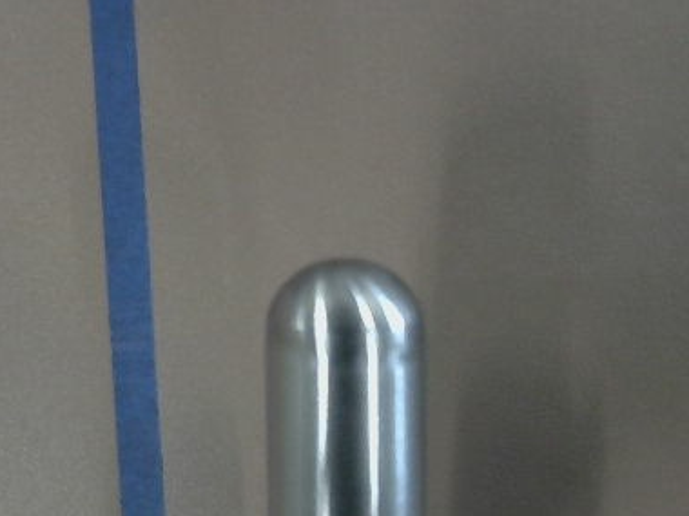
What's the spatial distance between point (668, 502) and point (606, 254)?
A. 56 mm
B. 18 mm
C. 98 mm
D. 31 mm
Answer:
A
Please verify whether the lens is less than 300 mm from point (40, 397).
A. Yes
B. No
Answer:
A
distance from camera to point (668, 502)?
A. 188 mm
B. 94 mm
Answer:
A
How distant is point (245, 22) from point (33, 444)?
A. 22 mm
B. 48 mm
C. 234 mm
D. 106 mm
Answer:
D
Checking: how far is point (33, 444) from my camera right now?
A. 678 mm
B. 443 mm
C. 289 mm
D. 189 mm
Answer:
D
